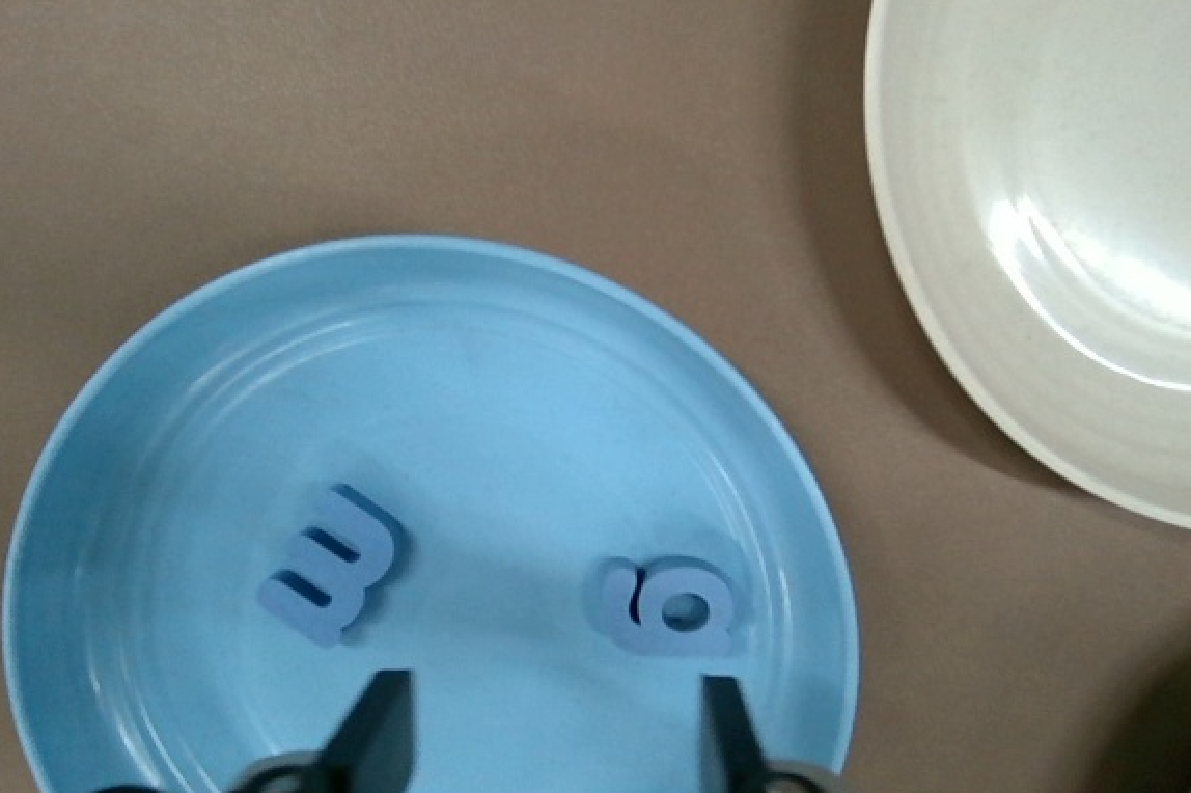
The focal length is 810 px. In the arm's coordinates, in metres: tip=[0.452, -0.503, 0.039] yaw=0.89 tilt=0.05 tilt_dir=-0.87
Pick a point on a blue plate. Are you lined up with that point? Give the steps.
Blue plate: pixel (187, 401)
Where the gripper would land: (567, 656)
Offset right in the image: about -0.088 m
Offset up in the image: about 0.066 m
Image right, in the arm's axes = (cos(yaw), sin(yaw)) = (cos(0.89), sin(0.89)) = (0.629, 0.777)
Image up, in the arm's axes = (-sin(yaw), cos(yaw)) = (-0.777, 0.629)
Move = offset right * image right + offset up * image up = -0.088 * (0.629, 0.777) + 0.066 * (-0.777, 0.629) = (-0.107, -0.027) m
New position = tip + move = (0.452, -0.503) + (-0.107, -0.027) = (0.345, -0.530) m
Length of the move = sqrt((-0.107)^2 + (-0.027)^2) = 0.110 m
Lined up (within 0.02 m)? 0.110 >= 0.02, so no
